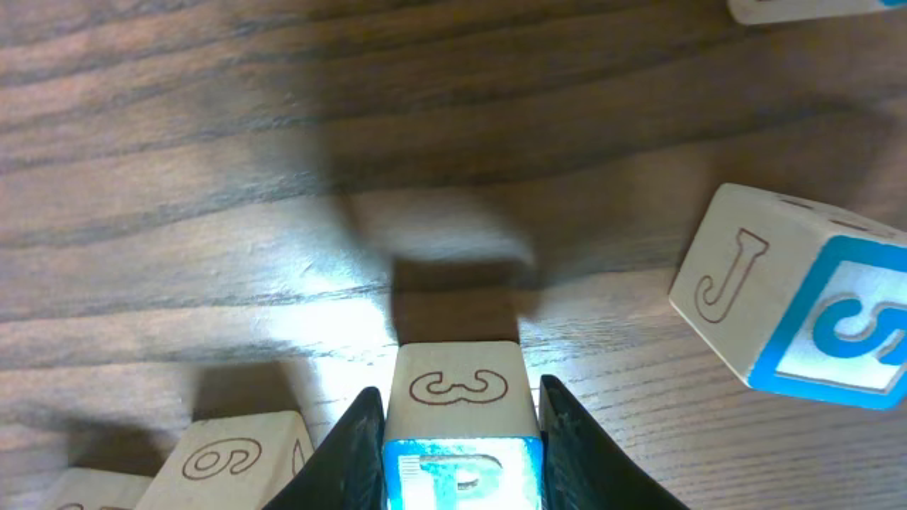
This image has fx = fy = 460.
Horizontally speaking, would a leftward step take the gripper toward the block at column 788, row 291? Yes or no?
no
which side of the image does the cube at column 237, row 458 need to move toward to line up with the gripper?
right
can you tell me if the block at column 788, row 291 is down or up from the cube at column 237, row 458 in the picture?
up
